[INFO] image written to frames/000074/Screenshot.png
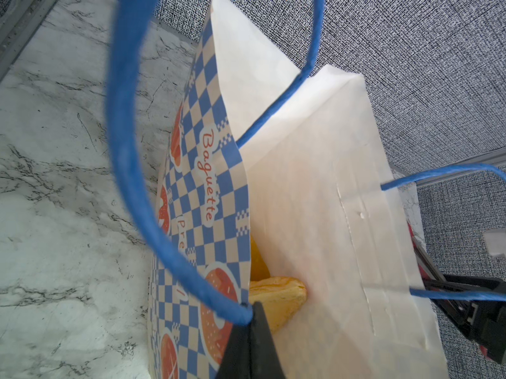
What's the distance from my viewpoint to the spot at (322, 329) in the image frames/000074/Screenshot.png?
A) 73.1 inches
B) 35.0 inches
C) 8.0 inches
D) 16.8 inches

C) 8.0 inches

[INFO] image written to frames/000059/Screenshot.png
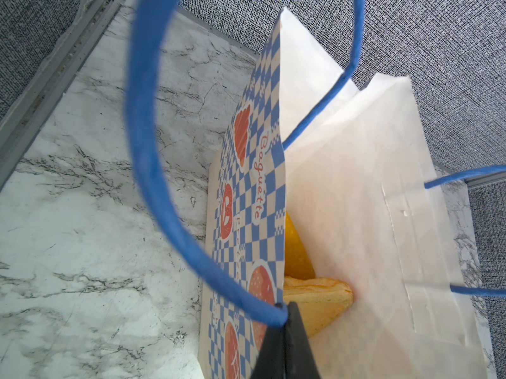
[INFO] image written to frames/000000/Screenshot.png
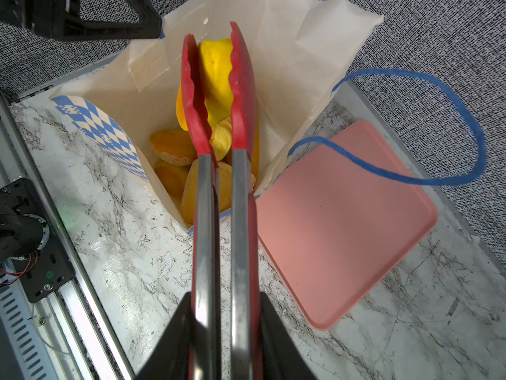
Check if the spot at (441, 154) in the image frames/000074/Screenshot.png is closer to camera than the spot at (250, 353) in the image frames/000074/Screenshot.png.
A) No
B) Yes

A) No

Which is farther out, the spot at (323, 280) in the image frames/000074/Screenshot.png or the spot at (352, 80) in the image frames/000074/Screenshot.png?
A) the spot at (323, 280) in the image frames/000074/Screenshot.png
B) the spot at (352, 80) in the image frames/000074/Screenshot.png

A) the spot at (323, 280) in the image frames/000074/Screenshot.png

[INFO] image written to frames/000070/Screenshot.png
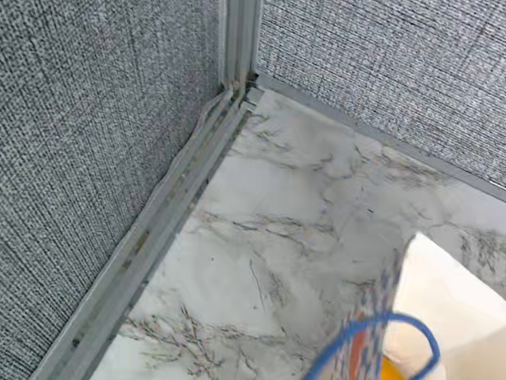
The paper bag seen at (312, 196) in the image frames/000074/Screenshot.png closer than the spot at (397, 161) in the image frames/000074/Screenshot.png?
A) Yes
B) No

A) Yes

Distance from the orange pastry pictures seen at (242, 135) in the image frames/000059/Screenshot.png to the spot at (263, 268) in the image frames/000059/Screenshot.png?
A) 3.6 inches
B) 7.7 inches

A) 3.6 inches

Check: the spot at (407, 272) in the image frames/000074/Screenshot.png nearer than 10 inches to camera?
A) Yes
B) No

A) Yes

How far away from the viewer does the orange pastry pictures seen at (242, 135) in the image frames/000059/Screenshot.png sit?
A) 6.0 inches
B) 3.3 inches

A) 6.0 inches

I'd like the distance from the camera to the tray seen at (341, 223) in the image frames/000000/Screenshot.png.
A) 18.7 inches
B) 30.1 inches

A) 18.7 inches

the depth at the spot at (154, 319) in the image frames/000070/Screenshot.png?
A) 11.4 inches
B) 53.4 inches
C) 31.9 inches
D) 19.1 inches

D) 19.1 inches

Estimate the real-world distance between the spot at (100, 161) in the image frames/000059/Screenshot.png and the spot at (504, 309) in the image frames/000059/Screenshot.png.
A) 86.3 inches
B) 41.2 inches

B) 41.2 inches

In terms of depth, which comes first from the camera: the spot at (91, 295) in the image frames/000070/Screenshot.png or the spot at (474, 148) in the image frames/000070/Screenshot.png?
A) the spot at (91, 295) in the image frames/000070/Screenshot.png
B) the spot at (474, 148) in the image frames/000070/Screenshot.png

A) the spot at (91, 295) in the image frames/000070/Screenshot.png

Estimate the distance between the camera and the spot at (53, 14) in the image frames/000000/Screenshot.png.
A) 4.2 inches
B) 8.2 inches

A) 4.2 inches

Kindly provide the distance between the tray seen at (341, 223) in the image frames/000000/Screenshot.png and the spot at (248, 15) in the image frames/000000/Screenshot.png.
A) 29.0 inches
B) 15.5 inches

B) 15.5 inches

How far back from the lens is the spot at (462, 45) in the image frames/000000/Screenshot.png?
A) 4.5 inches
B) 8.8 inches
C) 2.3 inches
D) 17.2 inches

D) 17.2 inches

